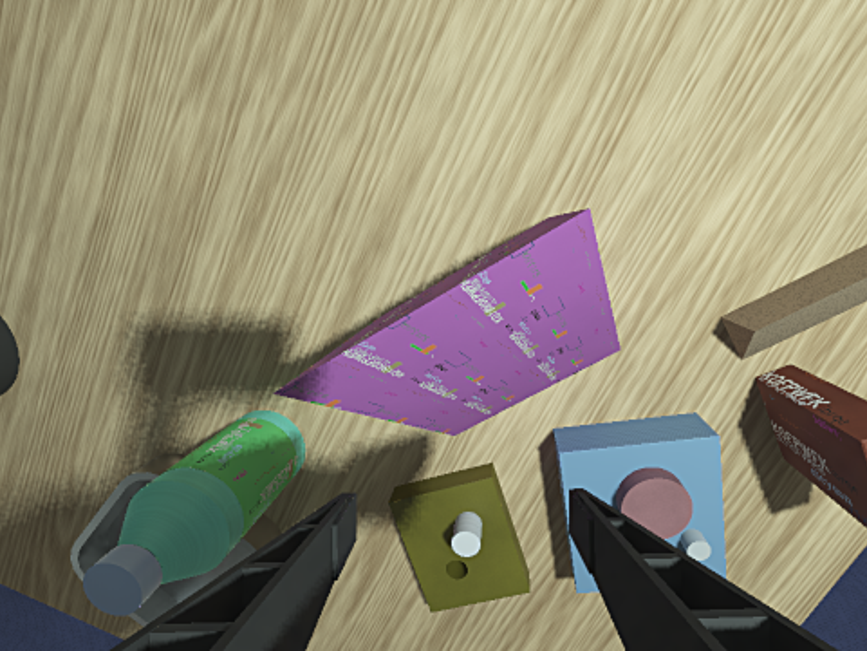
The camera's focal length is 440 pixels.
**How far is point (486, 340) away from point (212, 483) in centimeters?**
18.5 centimeters

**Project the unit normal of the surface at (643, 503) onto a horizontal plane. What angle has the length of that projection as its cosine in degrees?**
90°

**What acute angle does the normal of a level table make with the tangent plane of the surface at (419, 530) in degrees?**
90°

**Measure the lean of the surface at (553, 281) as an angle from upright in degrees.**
35°

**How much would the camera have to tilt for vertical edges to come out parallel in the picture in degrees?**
74°

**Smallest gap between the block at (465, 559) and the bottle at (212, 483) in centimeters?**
7.5 centimeters

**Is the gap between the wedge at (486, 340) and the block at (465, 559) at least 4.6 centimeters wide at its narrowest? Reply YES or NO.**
NO

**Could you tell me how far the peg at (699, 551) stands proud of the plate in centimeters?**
1.2 centimeters

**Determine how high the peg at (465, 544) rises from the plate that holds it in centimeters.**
2.2 centimeters

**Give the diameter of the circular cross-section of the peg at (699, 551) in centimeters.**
1.5 centimeters

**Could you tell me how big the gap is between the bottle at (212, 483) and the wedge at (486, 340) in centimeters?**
10.5 centimeters

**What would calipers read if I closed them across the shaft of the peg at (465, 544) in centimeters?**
2.0 centimeters

